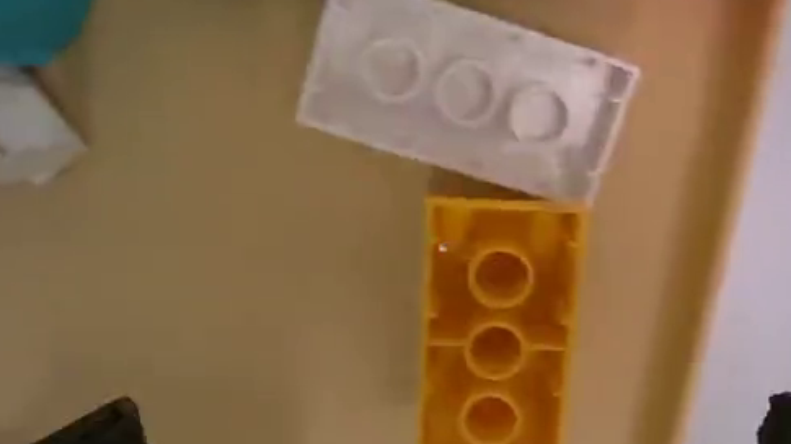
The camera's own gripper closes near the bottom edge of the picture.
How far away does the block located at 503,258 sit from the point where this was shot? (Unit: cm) 13.5 cm
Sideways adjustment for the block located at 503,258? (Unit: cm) right: 1.0 cm
